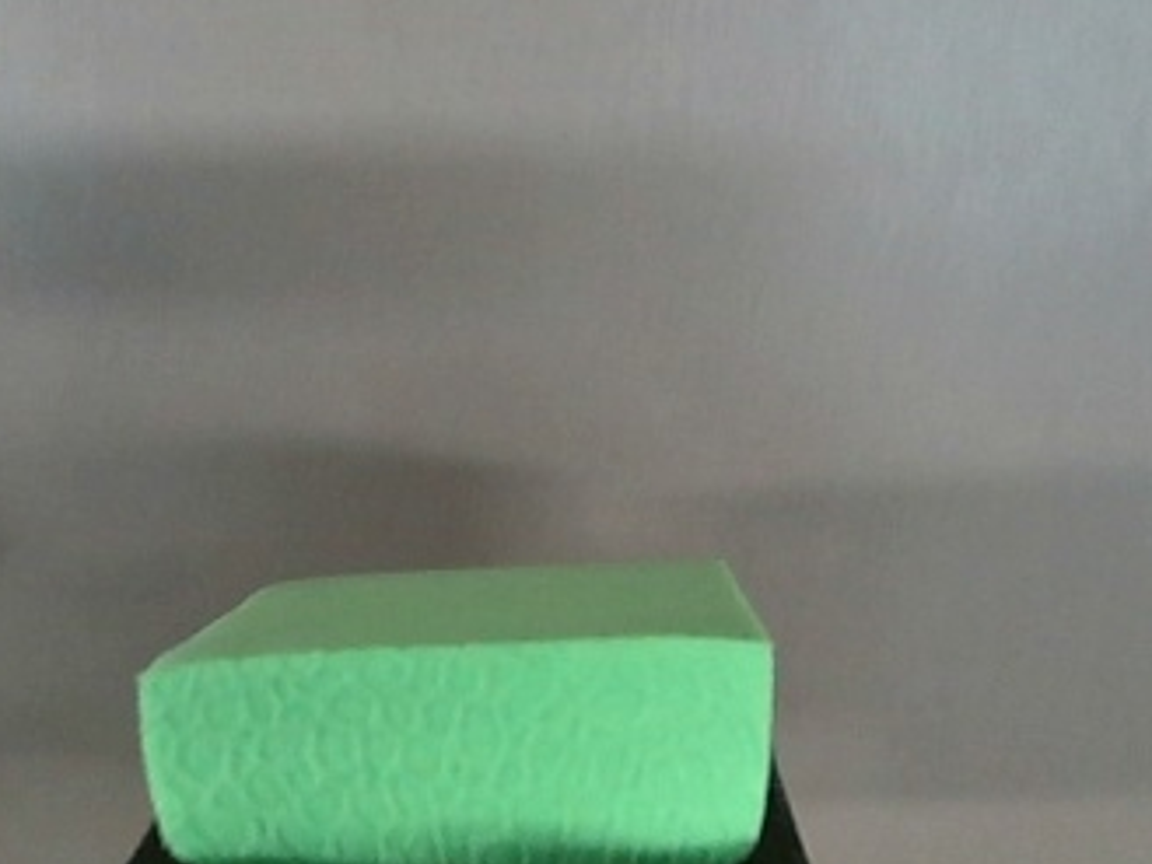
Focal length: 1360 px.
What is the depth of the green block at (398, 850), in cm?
12.9
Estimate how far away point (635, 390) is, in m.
0.257
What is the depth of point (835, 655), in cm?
26.0
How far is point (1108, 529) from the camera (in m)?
0.254
